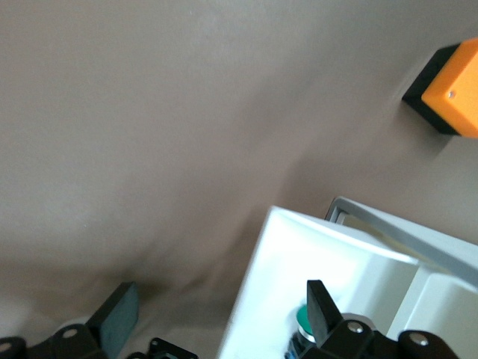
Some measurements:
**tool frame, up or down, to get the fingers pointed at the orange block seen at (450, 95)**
up

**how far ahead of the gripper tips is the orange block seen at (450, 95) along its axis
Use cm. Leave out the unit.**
13.4

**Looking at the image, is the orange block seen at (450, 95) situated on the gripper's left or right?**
right

